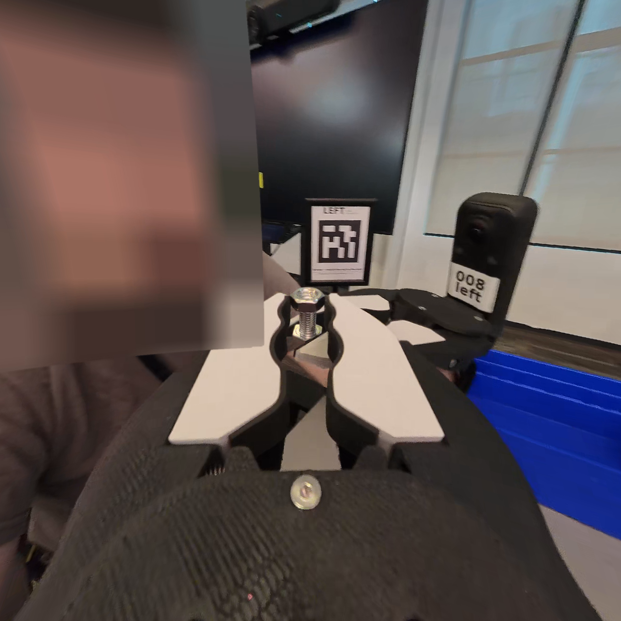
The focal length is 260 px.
* **greater camera distance (the shank located at x=306, y=321, pixel x=562, y=441):** pixel x=562, y=441
* **greater camera distance (pixel x=468, y=68, pixel x=310, y=123):** pixel x=468, y=68
* **greater camera distance (pixel x=521, y=87, pixel x=352, y=205):** pixel x=521, y=87
* **greater camera distance (pixel x=512, y=17, pixel x=478, y=264):** pixel x=512, y=17
